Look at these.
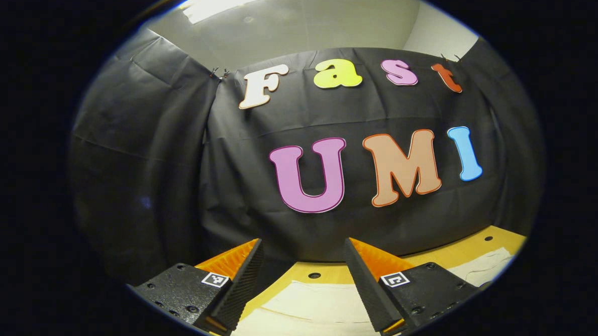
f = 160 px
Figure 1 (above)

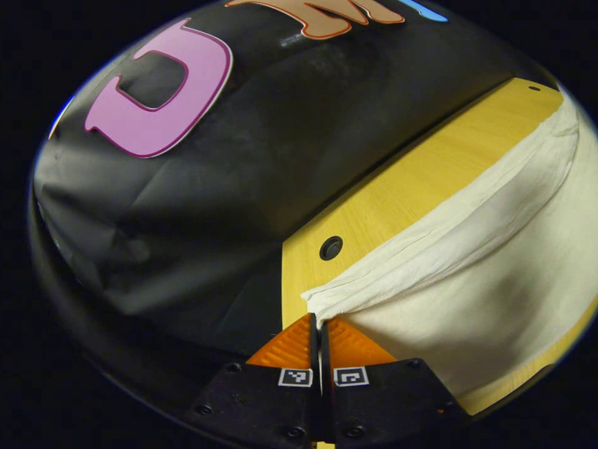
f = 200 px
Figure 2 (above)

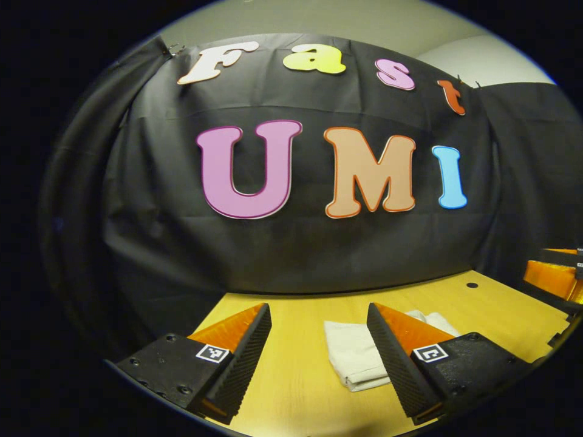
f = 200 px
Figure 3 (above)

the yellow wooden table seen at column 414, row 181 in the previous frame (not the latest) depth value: 12 inches
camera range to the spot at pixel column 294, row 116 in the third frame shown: 20 inches
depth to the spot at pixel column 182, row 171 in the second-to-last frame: 12 inches
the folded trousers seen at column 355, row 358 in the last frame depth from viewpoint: 12 inches
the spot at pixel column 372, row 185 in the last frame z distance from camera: 21 inches
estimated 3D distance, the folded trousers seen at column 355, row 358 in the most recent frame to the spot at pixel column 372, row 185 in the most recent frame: 21 inches
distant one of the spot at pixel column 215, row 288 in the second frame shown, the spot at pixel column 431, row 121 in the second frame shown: the spot at pixel column 215, row 288 in the second frame shown
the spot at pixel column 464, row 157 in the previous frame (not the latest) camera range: 9 inches
